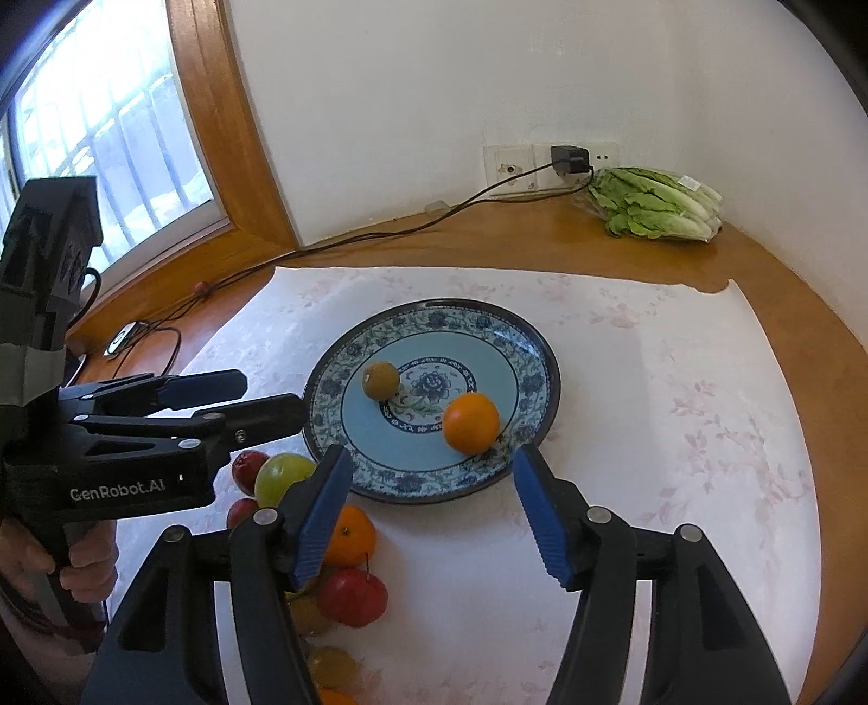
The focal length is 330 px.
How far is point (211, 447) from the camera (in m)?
0.091
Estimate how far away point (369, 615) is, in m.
0.123
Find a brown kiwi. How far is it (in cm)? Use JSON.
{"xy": [381, 380], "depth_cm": 22.0}
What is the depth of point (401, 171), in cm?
46.3
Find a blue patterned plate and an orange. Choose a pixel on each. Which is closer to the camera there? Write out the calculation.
Blue patterned plate: pixel (537, 353), depth ≈ 22.6 cm
Orange: pixel (471, 423), depth ≈ 17.5 cm
Depths: 17.5 < 22.6
Closer: orange
